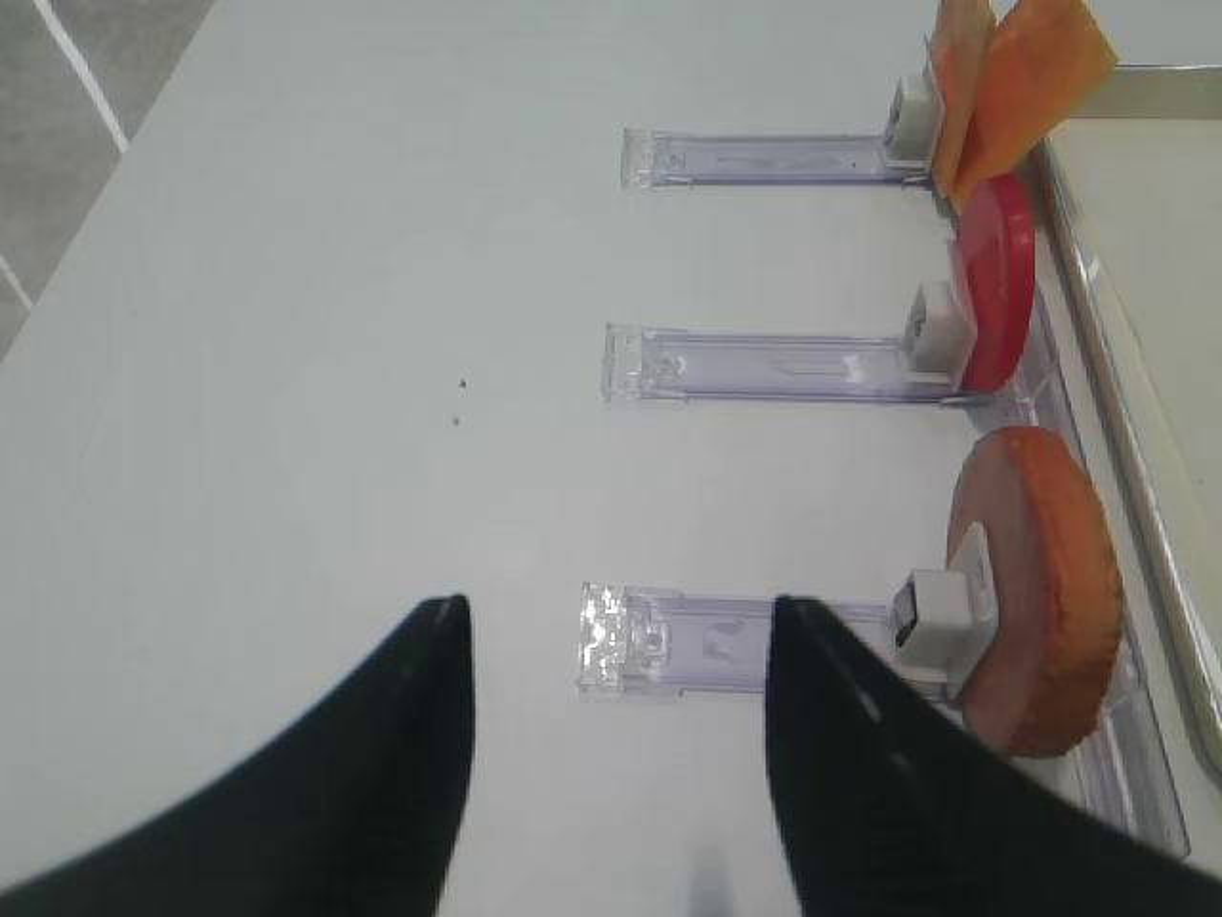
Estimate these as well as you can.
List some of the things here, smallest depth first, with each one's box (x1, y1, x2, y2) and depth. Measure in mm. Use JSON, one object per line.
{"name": "brown round disc", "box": [947, 426, 1123, 757], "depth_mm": 243}
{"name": "white plastic block", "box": [890, 523, 999, 697], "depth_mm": 287}
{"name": "clear plastic rail", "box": [579, 583, 947, 701], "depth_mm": 334}
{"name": "red round disc", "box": [955, 174, 1035, 392], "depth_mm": 344}
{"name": "beige tray", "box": [1033, 67, 1222, 783], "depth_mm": 354}
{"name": "white plastic block", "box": [903, 281, 976, 382], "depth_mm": 367}
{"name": "orange triangular piece", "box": [930, 0, 997, 195], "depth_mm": 409}
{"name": "orange triangular piece", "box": [951, 0, 1117, 210], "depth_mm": 409}
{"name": "clear plastic rail", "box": [603, 325, 964, 403], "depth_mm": 410}
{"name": "white plastic block", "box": [884, 75, 941, 162], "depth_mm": 454}
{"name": "clear plastic rail", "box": [621, 130, 926, 189], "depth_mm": 490}

